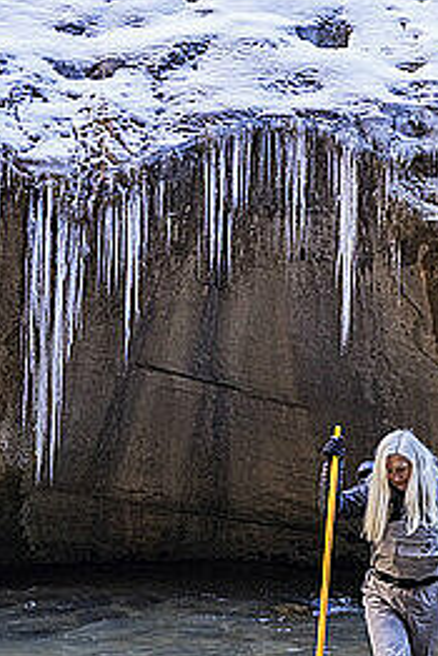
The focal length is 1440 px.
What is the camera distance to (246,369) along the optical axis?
8.19m

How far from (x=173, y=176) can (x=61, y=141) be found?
656 millimetres

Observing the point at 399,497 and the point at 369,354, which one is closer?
the point at 399,497

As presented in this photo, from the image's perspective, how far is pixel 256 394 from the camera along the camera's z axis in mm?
8271

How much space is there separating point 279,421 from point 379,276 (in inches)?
43.1

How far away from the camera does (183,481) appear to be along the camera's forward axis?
8.67 metres

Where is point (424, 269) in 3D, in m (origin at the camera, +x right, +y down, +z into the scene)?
(1.12, -0.32, 7.79)

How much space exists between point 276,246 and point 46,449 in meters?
1.80

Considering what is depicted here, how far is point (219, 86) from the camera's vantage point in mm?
8015

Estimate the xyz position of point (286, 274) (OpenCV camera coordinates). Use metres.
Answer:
(0.37, -0.30, 7.93)

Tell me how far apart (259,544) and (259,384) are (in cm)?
128

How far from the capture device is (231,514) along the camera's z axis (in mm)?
8863

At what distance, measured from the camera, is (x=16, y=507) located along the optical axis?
870cm

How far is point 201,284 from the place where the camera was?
26.1 ft

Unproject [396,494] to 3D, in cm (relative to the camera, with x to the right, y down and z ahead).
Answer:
(73, 69, 596)

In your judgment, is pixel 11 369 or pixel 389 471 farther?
pixel 11 369

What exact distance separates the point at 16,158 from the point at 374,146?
6.37ft

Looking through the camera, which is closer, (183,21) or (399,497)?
(399,497)

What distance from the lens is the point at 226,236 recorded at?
7.86 metres

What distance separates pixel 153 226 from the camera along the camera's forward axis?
7.83m

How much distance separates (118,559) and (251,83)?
3.15 metres
